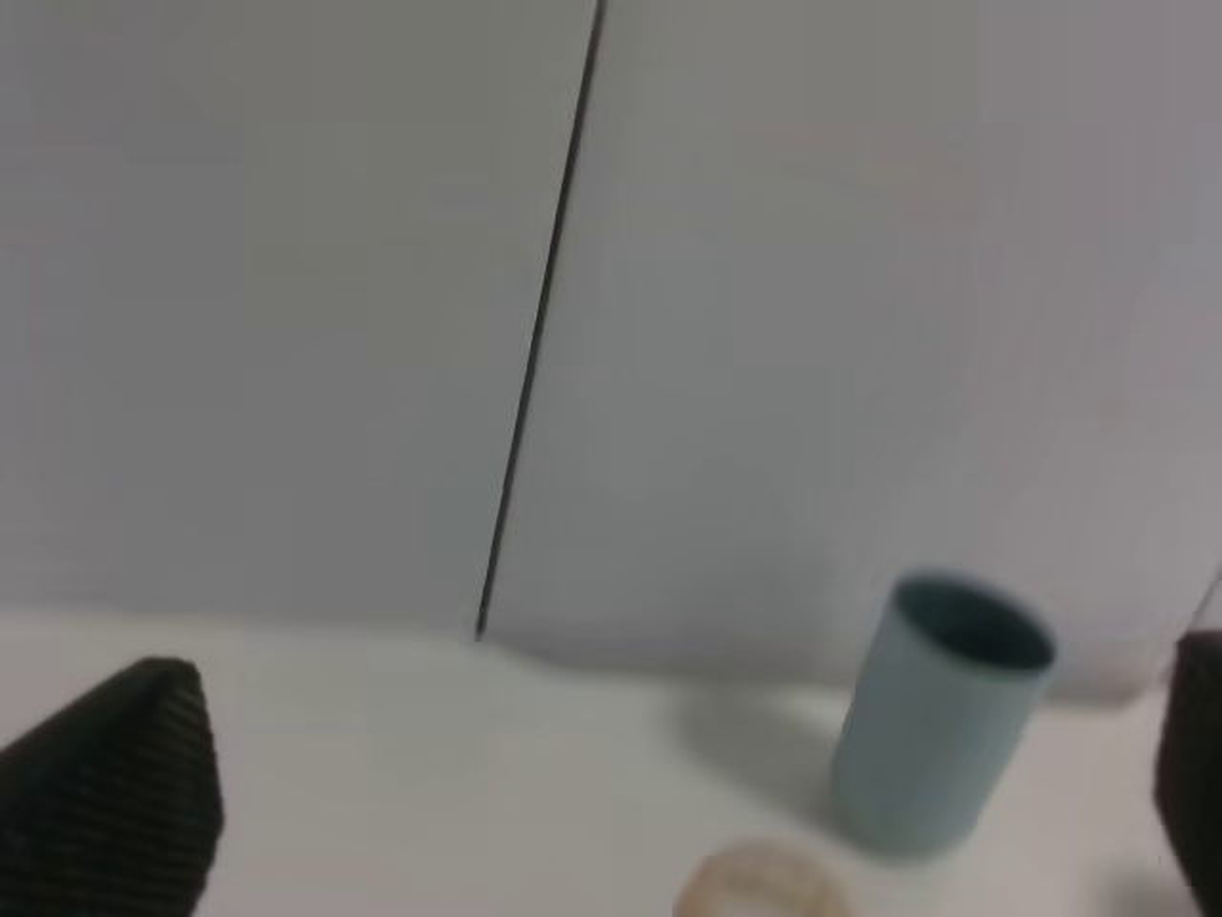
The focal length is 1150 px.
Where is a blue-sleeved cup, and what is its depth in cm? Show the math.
Location: (951, 679)
Edges: (883, 851), (990, 589)
Apparent span = √((990 − 883)² + (851 − 589)²) = 283 px
Actual span ≈ 11.9 cm
Distance from the camera = focal length × actual span ÷ apparent span = 1150 × 11.9 ÷ 283 = 48.4 cm
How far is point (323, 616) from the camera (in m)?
0.52
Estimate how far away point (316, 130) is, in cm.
43.2
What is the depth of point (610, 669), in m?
0.54
